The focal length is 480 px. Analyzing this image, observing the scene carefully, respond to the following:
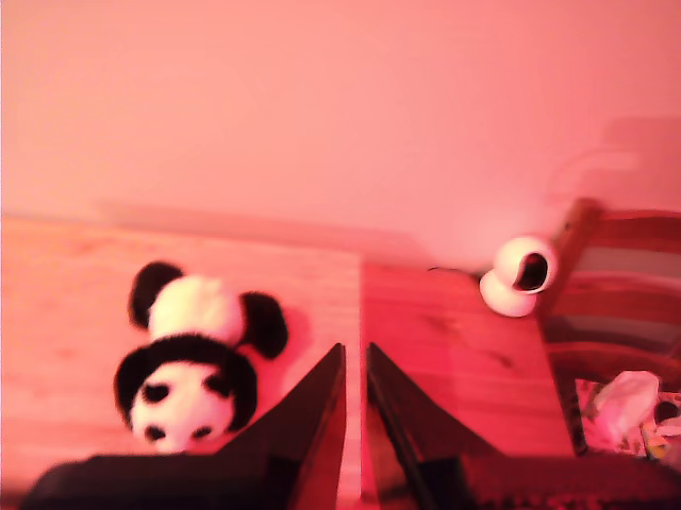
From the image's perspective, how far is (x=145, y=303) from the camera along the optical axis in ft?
1.495

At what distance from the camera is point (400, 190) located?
679mm

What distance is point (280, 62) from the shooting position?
0.545 meters

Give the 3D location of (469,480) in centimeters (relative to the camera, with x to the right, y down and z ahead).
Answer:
(1.4, 2.5, 5.4)

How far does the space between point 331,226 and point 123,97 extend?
0.321m

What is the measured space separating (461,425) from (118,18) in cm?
57.1

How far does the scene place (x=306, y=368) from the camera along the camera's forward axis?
1.578ft

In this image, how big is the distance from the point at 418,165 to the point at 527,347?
0.314 metres

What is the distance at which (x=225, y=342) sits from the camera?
0.425 m

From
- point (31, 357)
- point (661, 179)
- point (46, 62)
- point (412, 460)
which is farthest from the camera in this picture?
point (661, 179)

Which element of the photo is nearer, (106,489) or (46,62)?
(106,489)

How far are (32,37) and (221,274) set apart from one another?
0.330 metres

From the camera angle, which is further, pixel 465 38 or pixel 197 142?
pixel 197 142

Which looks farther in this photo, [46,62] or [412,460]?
[46,62]

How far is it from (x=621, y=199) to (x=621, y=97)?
0.546 feet

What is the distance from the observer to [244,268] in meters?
0.559

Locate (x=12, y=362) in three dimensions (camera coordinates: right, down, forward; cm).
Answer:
(-30.6, 9.9, 44.5)

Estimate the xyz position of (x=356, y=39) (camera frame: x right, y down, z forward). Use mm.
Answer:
(11, -233, 525)

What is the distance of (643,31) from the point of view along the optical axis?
516 millimetres

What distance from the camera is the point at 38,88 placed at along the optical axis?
574 millimetres

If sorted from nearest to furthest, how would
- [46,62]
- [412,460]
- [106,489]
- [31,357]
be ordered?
[106,489], [412,460], [31,357], [46,62]

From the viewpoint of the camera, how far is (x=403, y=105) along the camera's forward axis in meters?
0.583
